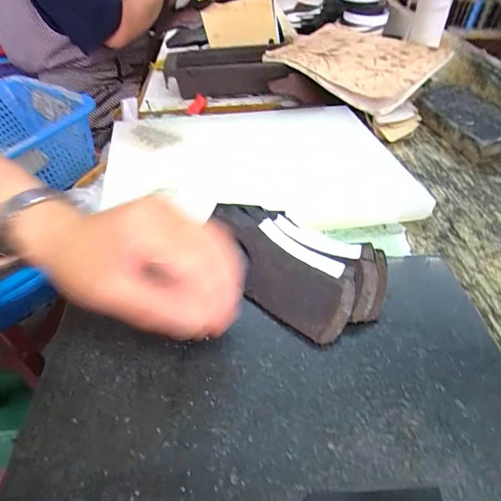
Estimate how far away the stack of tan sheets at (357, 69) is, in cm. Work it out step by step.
Opposite edges: (266, 51), (422, 85)
Real size ~ 27.7 cm
Size in pixels = sqrt((422 - 266)**2 + (85 - 51)**2) = 160 px
Focal length ~ 350 px
Distance = focal length * real size / size in pixels = 350 * 27.7 / 160 = 60.6 cm
